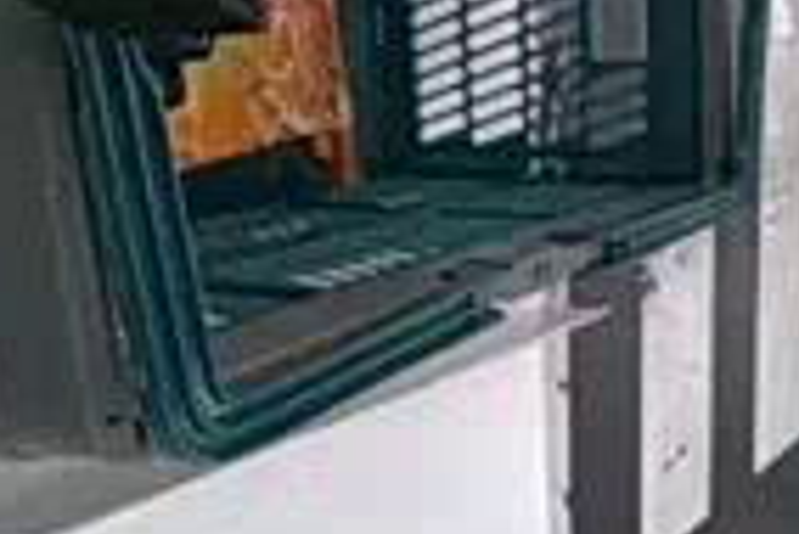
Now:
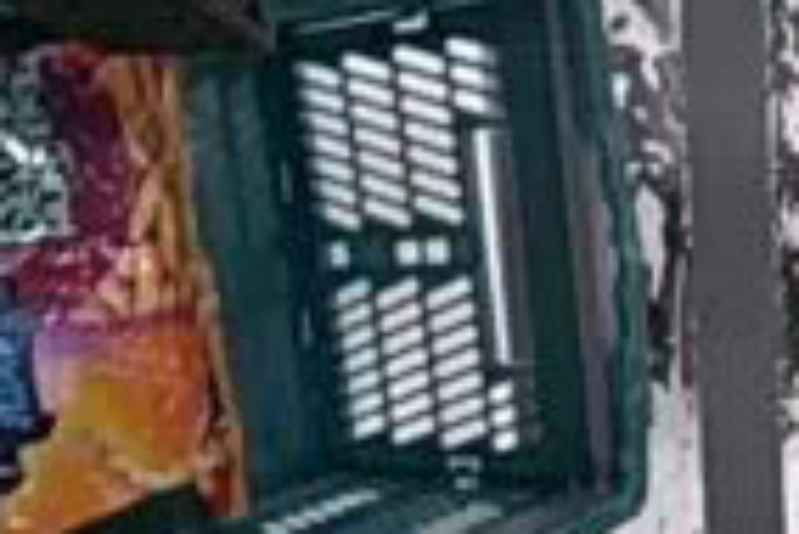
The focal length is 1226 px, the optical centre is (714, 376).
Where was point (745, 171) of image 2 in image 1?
hidden
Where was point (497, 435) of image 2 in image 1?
[591, 133]
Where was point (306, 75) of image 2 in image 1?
out of view
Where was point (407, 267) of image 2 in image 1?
out of view
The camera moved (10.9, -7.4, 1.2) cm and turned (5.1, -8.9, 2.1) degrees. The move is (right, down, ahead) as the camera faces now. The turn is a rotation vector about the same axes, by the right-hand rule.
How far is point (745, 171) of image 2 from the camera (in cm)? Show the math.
Same point in image 1: hidden, so can't triangulate
Depth ≈ 240.8 cm
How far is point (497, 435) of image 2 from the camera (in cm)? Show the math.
Same point in image 1: (591, 133)
Lens distortion: small
Without the rotation = (591, 133) rotated by (-5.1, 8.9, -2.1) degrees = (776, 247)
Parallax in x = 776 - 497 = 279 px
Pixels from centre = 776 - 714 = 62 px
Depth = (focal length · move right - pixels from centre · move ahead) / parallax = (1226 · 10.9 - 62 · 1.2) / 279 = (13363.4 - 74.4) / 279 = 13289 / 279 = 47.6 cm
